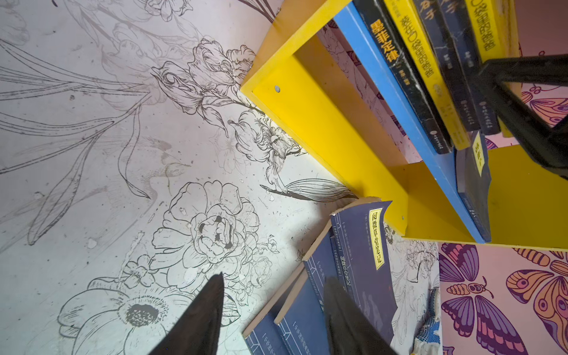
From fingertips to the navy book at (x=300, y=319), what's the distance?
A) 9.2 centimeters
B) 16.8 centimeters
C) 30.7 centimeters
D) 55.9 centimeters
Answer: B
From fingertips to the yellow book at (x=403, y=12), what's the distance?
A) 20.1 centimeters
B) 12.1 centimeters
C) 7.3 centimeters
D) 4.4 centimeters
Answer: A
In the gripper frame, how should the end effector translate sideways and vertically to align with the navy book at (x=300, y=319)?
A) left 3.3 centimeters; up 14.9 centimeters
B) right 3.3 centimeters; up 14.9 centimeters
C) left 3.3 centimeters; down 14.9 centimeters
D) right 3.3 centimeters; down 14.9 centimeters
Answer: D
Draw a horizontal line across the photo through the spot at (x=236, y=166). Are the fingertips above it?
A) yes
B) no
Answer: B
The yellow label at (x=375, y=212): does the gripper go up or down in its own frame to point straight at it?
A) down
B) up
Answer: A
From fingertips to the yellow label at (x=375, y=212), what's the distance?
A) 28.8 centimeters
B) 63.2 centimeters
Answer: A
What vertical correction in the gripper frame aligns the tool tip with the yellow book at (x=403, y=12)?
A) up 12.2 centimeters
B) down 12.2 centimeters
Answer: A
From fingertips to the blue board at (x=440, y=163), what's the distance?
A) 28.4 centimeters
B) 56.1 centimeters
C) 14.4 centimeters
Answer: A
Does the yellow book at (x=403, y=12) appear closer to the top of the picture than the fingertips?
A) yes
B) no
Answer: A
